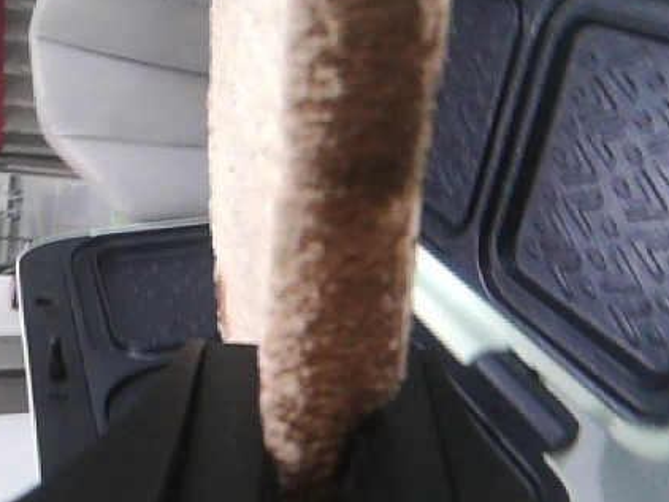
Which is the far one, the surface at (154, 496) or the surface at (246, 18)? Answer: The surface at (246, 18).
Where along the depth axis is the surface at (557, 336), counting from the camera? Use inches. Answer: About 11.9 in.
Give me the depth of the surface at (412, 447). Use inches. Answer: About 3.6 in.
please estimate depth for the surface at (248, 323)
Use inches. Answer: About 5.1 in.
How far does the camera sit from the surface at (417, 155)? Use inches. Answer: About 3.2 in.
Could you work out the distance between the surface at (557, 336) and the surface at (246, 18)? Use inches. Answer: About 8.8 in.
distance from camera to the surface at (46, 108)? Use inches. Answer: About 50.1 in.
